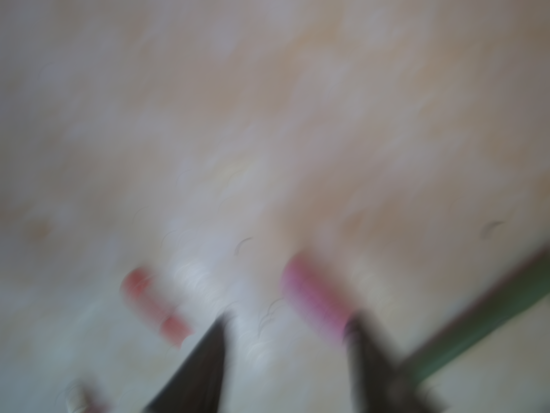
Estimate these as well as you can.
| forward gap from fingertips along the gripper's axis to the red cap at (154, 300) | 4.5 cm |
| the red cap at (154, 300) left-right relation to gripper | Left |
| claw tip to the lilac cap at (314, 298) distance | 4.0 cm |
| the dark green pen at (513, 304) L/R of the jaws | Right |
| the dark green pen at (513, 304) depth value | 12.2 cm |
